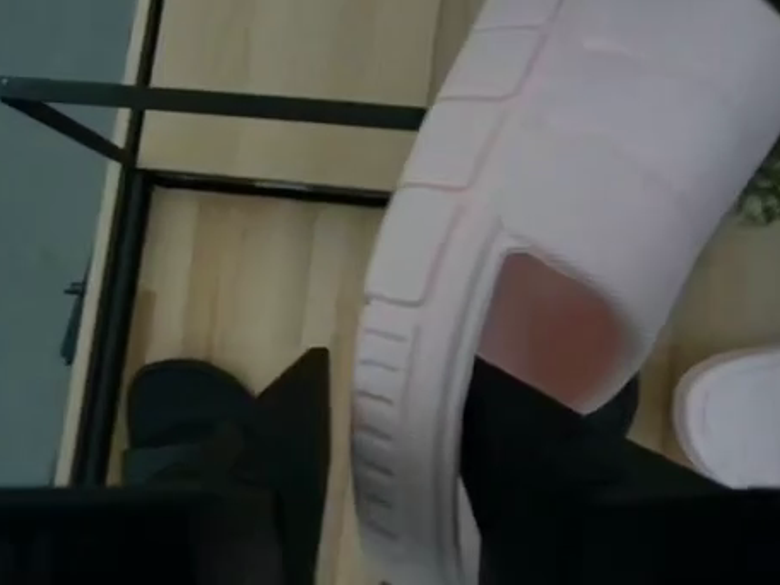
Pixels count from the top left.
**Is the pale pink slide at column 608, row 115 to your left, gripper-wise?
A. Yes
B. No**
B. No

